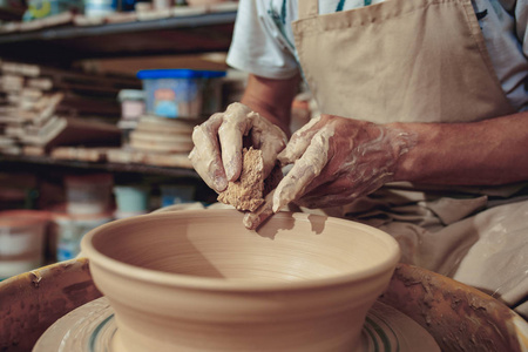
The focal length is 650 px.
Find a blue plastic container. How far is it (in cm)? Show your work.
Position in the image: (182, 92)
Endpoints: (143, 88), (221, 94)
Size in the image = sqrt((221 - 143)^2 + (94 - 88)^2) = 78 px
Actual size: about 19.4 cm
Distance from the camera = focal length * actual size / size in the image = 650 * 19.4 / 78 = 161.7 cm
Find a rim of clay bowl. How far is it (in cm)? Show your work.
Position in the image: (236, 282)
Endpoints: (81, 251), (398, 258)
Size in the image = sqrt((398 - 81)^2 + (258 - 251)^2) = 317 px
Actual size: about 27.9 cm
Distance from the camera = focal length * actual size / size in the image = 650 * 27.9 / 317 = 57.2 cm
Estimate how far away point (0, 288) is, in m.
0.702
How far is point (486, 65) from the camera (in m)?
0.914
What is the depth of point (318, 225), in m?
0.772
